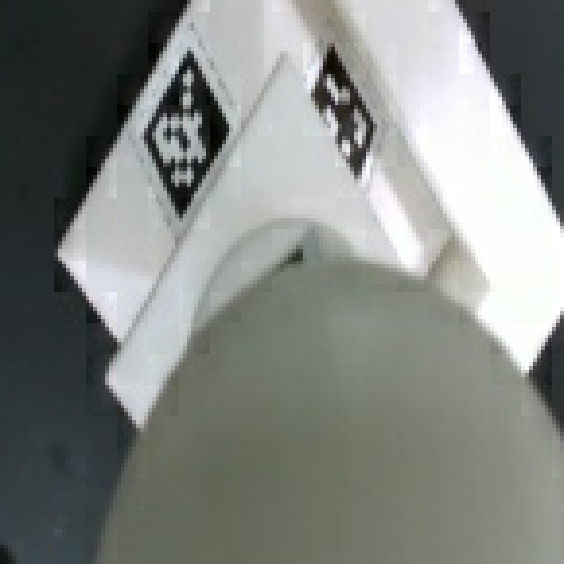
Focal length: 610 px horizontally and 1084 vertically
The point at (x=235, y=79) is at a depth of 16.8 centimeters.
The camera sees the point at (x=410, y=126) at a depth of 16.7 centimeters.
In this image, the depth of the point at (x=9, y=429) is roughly 19.8 centimeters.
